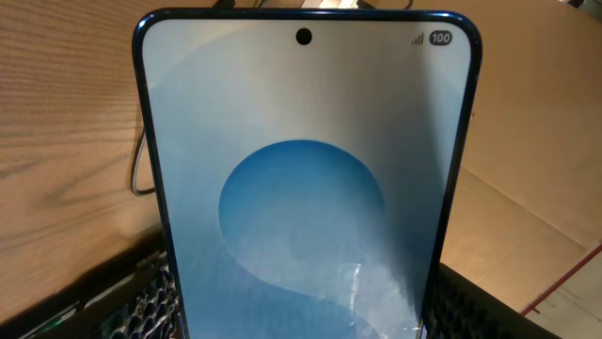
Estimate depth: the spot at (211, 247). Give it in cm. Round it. About 8 centimetres
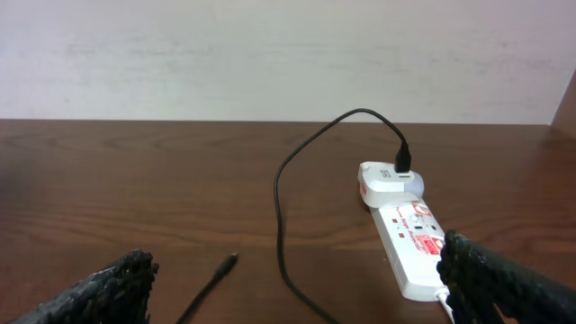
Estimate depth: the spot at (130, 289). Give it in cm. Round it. About 8 centimetres
